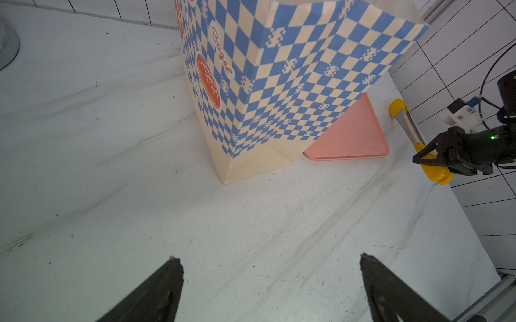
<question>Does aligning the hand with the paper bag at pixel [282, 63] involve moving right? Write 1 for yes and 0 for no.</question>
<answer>1</answer>
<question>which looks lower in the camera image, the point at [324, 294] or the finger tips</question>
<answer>the point at [324, 294]</answer>
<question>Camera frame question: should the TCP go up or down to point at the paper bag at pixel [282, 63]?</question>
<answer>up</answer>
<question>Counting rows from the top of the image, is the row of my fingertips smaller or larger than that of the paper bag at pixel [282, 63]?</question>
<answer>larger</answer>
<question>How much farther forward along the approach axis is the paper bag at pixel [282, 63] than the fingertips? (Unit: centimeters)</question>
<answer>6.8 centimetres</answer>
